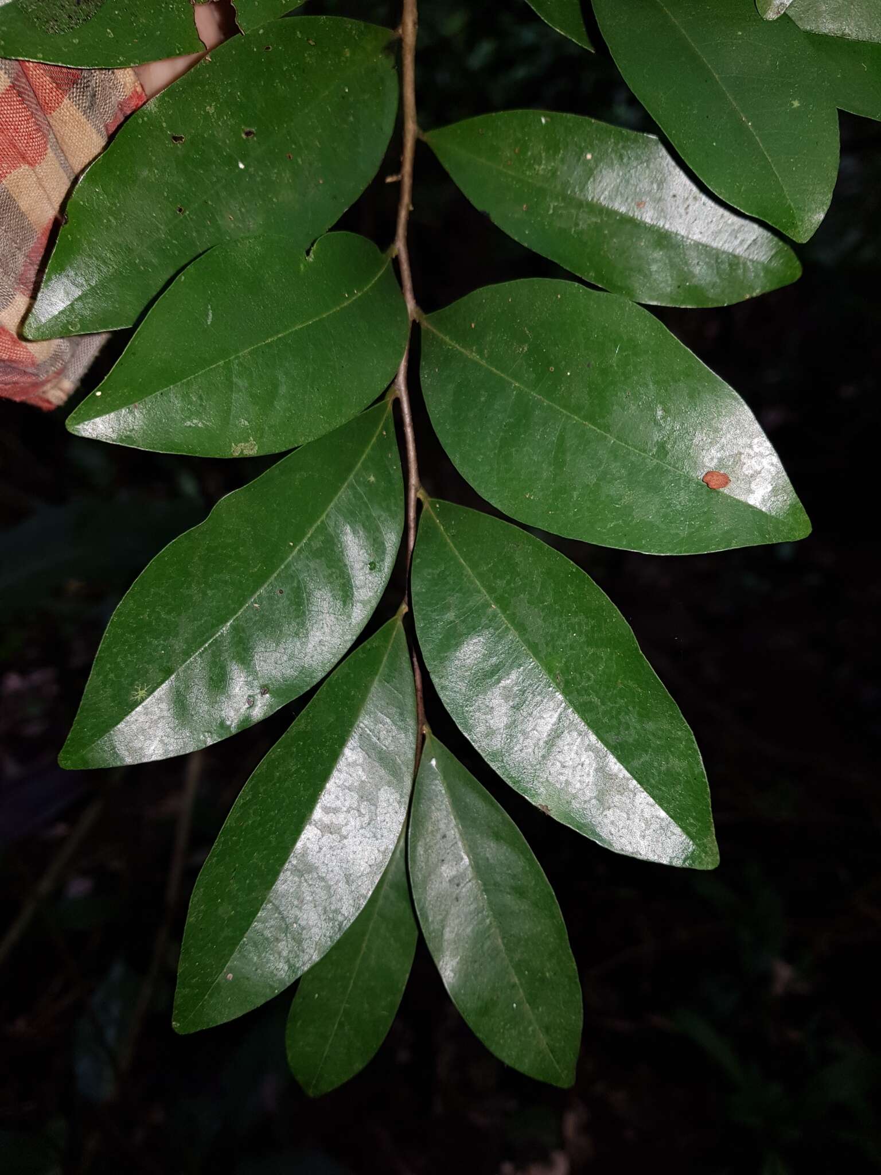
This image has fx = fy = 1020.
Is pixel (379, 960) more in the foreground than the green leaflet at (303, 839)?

no

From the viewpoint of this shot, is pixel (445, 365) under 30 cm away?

yes

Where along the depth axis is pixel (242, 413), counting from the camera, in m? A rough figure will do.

0.19 m

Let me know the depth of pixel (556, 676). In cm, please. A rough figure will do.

21 cm

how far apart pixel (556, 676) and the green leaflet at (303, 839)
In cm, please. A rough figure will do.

6 cm

